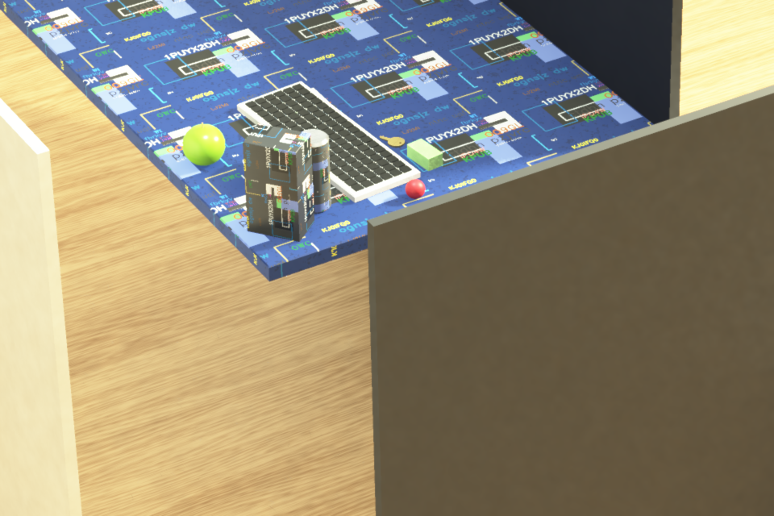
**How far away from the viewer does the point at column 305, row 281 sit?
(1) 674 centimeters (2) 351 centimeters**
(1) 674 centimeters

**How far from the camera would you say the point at column 423, row 512 is?
(1) 541 centimeters (2) 1100 centimeters**
(1) 541 centimeters

**Give me the depth of the keyboard near column 348, row 141.
(1) 867 centimeters (2) 577 centimeters (3) 384 centimeters (4) 1304 centimeters**
(2) 577 centimeters

**Along the viewing direction, how far away is the key near column 393, row 141?
(1) 1102 centimeters (2) 2098 centimeters (3) 579 centimeters (4) 3992 centimeters**
(3) 579 centimeters

**Camera-to-point at column 590, row 192 range?
(1) 2708 centimeters (2) 1568 centimeters (3) 526 centimeters (4) 908 centimeters**
(3) 526 centimeters

**Depth estimate for the box near column 278, row 182, please.
(1) 550 centimeters (2) 804 centimeters (3) 376 centimeters**
(1) 550 centimeters

